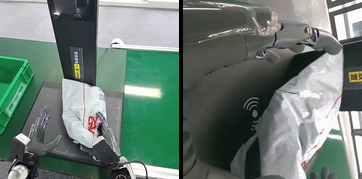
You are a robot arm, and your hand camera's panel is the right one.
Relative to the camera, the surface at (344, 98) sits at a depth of 321 millimeters.
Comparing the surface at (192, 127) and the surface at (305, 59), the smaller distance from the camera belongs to the surface at (192, 127).
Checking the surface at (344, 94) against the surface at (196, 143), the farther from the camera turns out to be the surface at (344, 94).
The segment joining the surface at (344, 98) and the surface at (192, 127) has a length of 273 millimeters.
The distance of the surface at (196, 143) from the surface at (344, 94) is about 272 millimeters.
